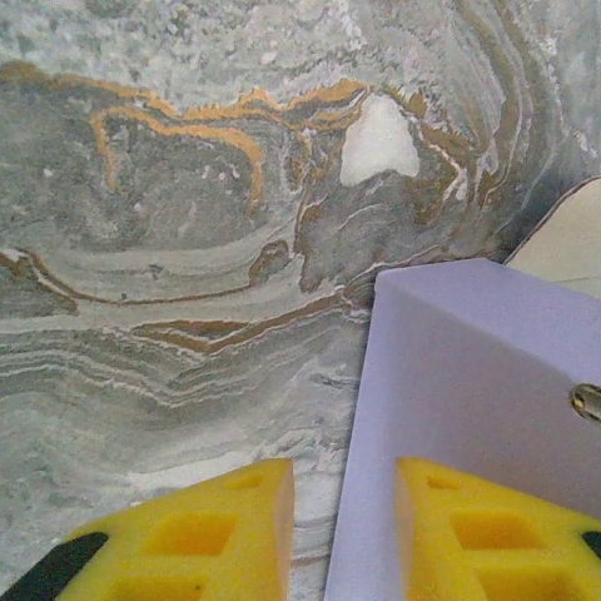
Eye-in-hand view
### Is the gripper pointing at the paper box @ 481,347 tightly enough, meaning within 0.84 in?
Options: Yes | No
No

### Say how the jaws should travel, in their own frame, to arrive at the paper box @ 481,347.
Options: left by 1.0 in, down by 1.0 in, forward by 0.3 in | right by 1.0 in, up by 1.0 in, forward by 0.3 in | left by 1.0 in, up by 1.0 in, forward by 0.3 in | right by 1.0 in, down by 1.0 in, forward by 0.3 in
right by 1.0 in, up by 1.0 in, forward by 0.3 in

